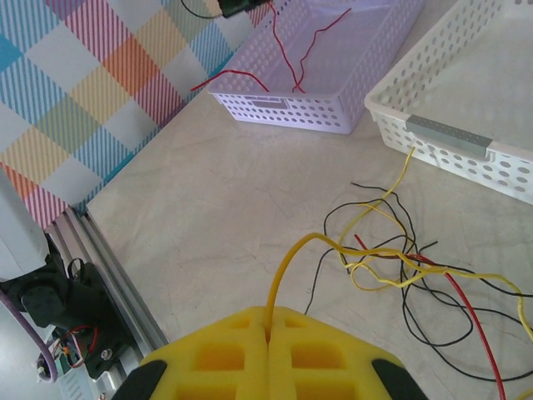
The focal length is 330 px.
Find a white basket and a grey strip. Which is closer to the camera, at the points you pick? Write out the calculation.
White basket: pixel (455, 99), depth ~ 41.6 cm
Grey strip: pixel (470, 143), depth ~ 28.6 cm
Comparison: 28.6 < 41.6
Closer to the camera: grey strip
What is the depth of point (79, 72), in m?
0.622
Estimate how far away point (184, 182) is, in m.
0.575
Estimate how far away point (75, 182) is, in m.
0.699
